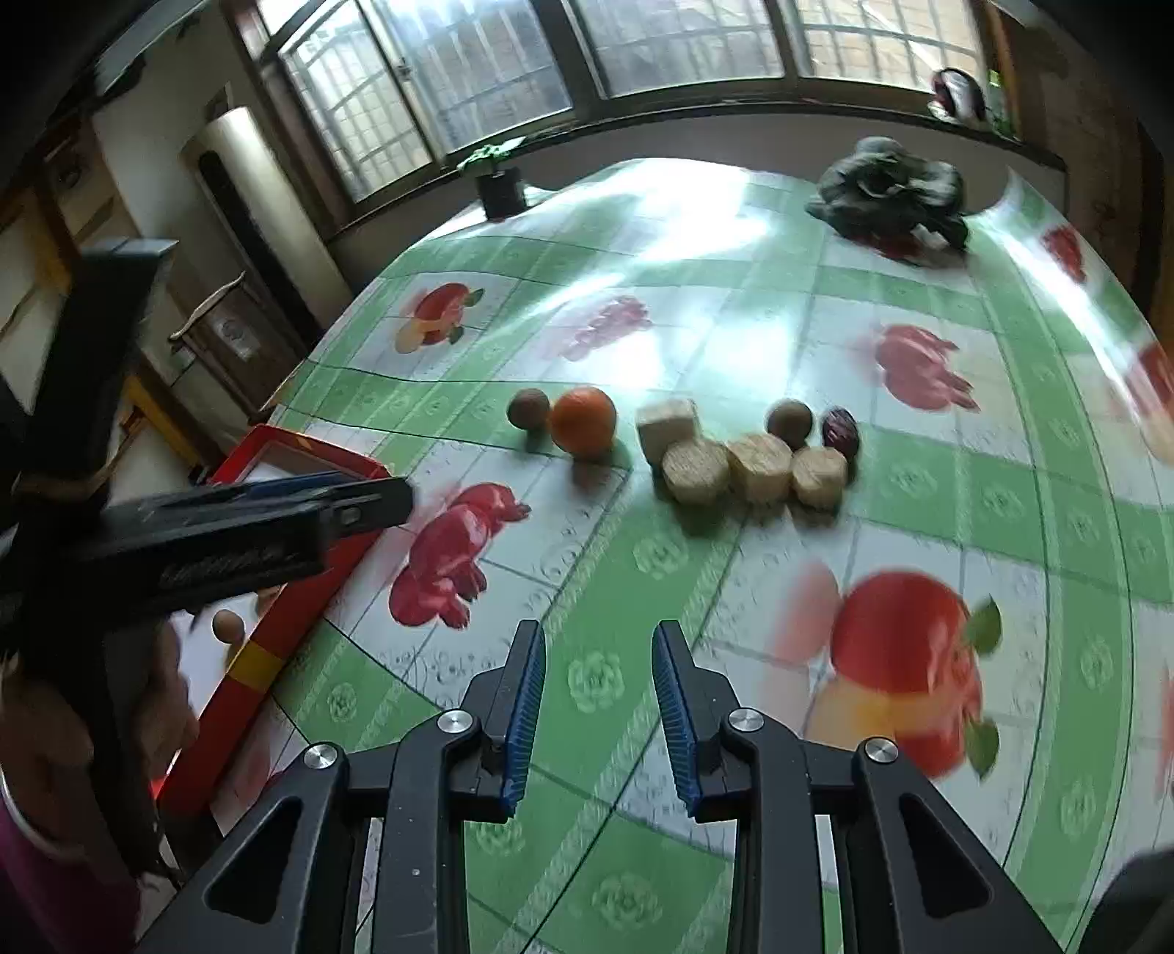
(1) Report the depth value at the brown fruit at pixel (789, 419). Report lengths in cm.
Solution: The brown fruit at pixel (789, 419) appears at a camera distance of 19 cm.
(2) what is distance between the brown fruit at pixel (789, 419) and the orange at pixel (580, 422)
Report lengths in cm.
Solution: A string stretched from the brown fruit at pixel (789, 419) to the orange at pixel (580, 422) would measure 10 cm.
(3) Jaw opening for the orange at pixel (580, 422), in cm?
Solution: Measured across, the orange at pixel (580, 422) comes to 3 cm.
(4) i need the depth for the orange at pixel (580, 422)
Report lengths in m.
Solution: From the viewpoint of this photo, the orange at pixel (580, 422) is 0.21 m away.
